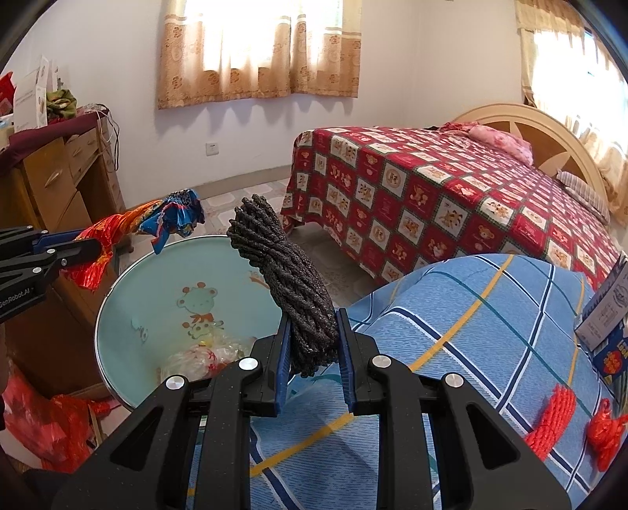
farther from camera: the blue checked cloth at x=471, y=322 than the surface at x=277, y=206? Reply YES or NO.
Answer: NO
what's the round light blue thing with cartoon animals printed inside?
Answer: It's a plastic tub or basin.
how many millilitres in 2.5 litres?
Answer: 2500 mL
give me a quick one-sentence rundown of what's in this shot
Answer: A gripper holds a dark bundle of cord in a bedroom, with a light blue tub, a blue checked cloth, a desk and a bed with a red patterned cover around it.
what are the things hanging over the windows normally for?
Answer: Curtains are used to block light and give privacy.
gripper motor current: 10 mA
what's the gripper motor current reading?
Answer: 10 mA
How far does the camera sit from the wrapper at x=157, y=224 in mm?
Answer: 131
